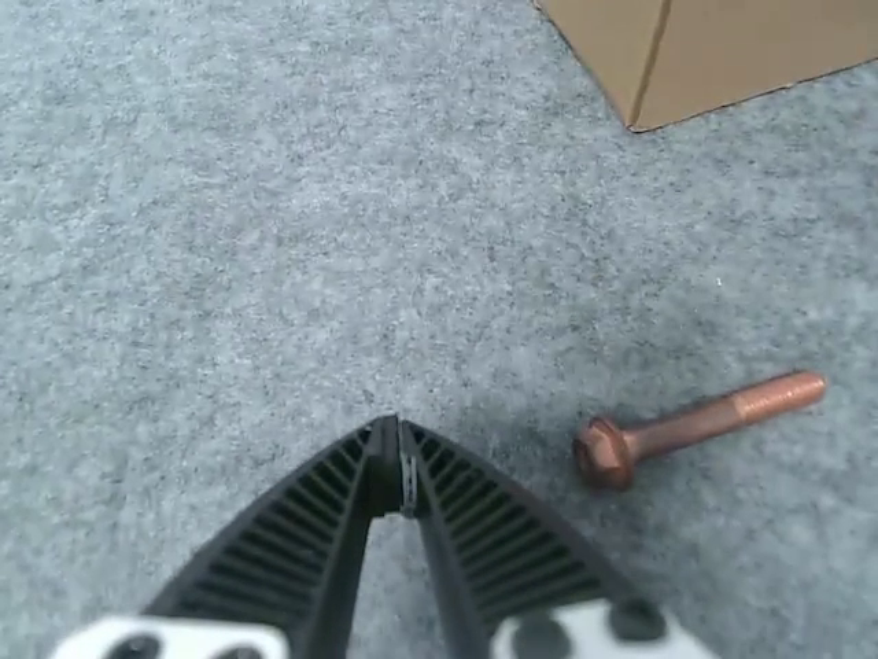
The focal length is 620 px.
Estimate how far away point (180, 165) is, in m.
0.237
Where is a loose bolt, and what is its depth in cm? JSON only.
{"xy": [693, 427], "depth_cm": 17.0}
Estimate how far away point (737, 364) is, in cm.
18.8
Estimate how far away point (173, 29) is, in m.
0.277
